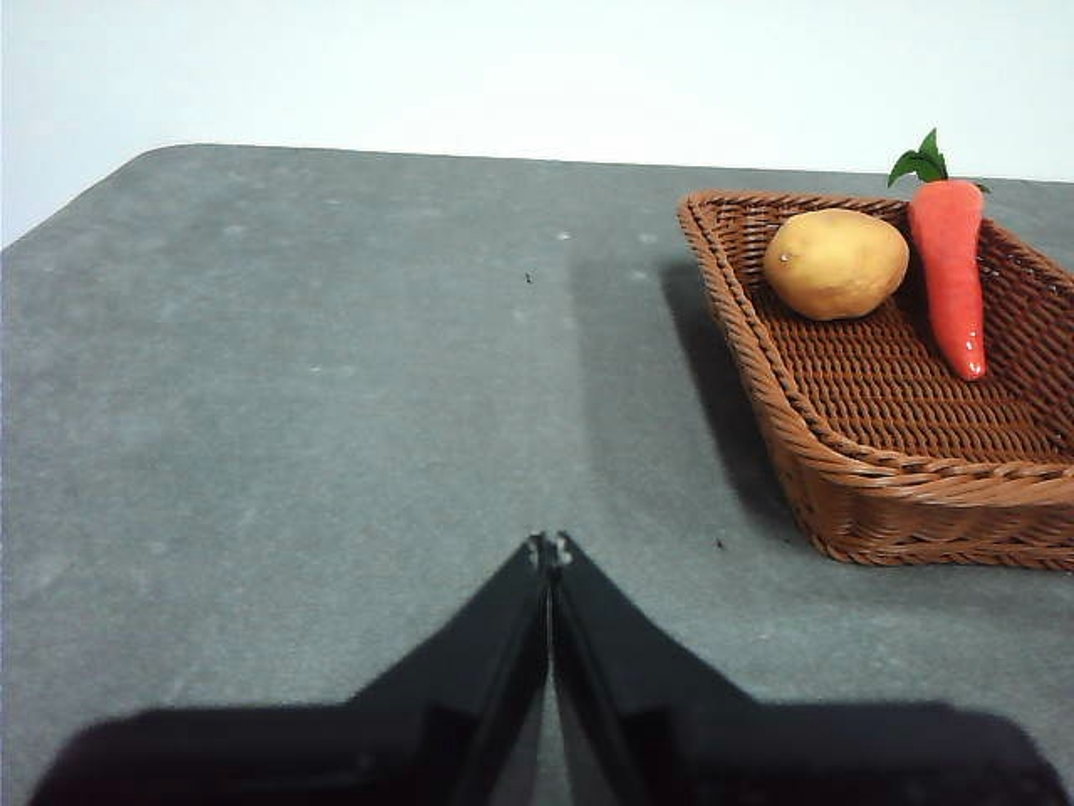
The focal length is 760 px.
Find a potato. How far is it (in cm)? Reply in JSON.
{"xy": [833, 261], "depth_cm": 41.1}
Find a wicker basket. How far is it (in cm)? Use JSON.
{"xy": [908, 462], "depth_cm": 24.4}
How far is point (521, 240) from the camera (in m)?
0.55
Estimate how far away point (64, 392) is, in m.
0.36
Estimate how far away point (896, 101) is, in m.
0.73
